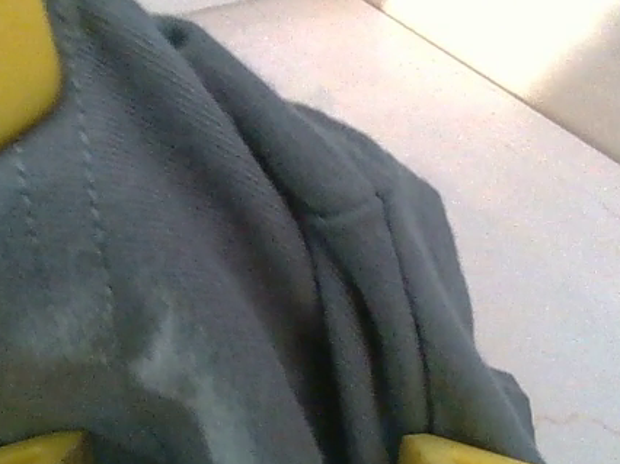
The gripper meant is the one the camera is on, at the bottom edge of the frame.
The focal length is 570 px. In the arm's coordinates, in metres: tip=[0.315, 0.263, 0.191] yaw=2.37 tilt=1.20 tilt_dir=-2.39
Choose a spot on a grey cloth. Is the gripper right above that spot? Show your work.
Grey cloth: pixel (197, 274)
Where the gripper would land: (245, 460)
Gap right in the picture ≈ -0.011 m
Gap up in the picture ≈ 0.011 m
Picture right, in the arm's axes = (cos(yaw), sin(yaw)) = (cos(2.37), sin(2.37)) = (-0.717, 0.697)
Picture up, in the arm's axes = (-sin(yaw), cos(yaw)) = (-0.697, -0.717)
Move = gap right × picture right + gap up × picture up = -0.011 × (-0.717, 0.697) + 0.011 × (-0.697, -0.717) = (0.000, -0.016) m
Goal = tip + move = (0.315, 0.263) + (0.000, -0.016) = (0.315, 0.247) m
Length of the move = √(0.000² + (-0.016)²) = 0.016 m
Lined up (within 0.02 m)? 0.016 < 0.02, so yes
